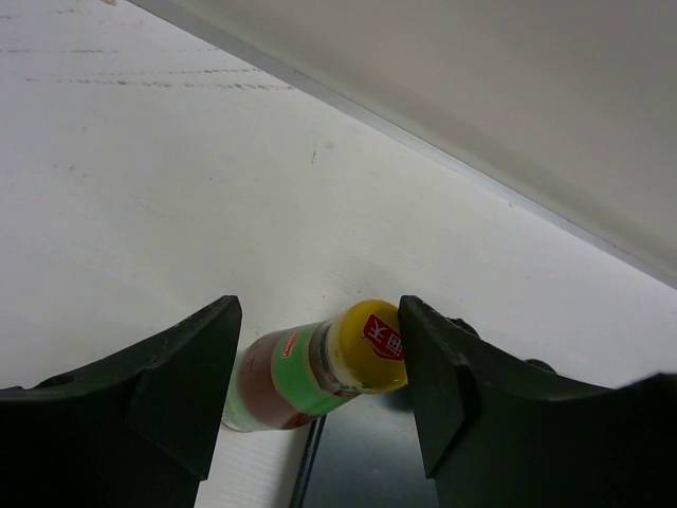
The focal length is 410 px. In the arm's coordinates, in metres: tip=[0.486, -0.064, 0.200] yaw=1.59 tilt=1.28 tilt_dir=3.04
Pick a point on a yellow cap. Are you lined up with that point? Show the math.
Yellow cap: at (370, 344)
Where the gripper would land if it went straight down: (287, 328)
Gap right in the image ≈ 0.016 m
Gap up in the image ≈ -0.015 m
Image right, in the arm's axes = (cos(yaw), sin(yaw)) = (cos(1.59), sin(1.59)) = (-0.019, 1.000)
Image up, in the arm's axes = (-sin(yaw), cos(yaw)) = (-1.000, -0.019)
Move = gap right × image right + gap up × image up = 0.016 × (-0.019, 1.000) + (-0.015) × (-1.000, -0.019) = (0.015, 0.016) m
Target = tip + move = (0.486, -0.064) + (0.015, 0.016) = (0.501, -0.048) m
Length of the move = √(0.015² + 0.016²) = 0.022 m
Lined up (within 0.02 m)? 0.022 ≥ 0.02, so no
